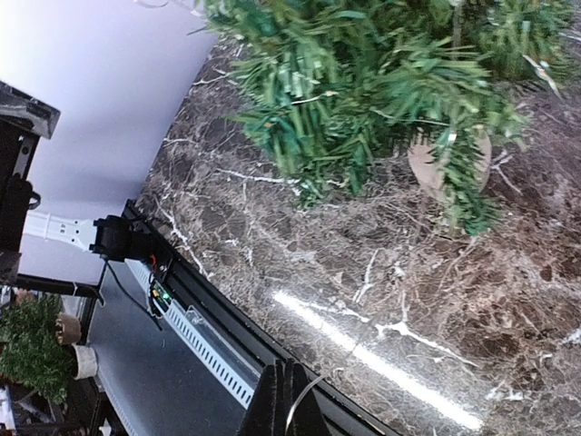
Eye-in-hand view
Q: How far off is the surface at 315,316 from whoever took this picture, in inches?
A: approximately 15.5in
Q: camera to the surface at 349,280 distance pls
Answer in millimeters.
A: approximately 379mm
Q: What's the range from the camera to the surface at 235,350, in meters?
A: approximately 0.454m
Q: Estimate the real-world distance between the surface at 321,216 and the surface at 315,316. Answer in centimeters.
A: approximately 13.5cm
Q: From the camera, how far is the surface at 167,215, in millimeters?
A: approximately 645mm
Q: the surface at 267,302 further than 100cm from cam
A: no
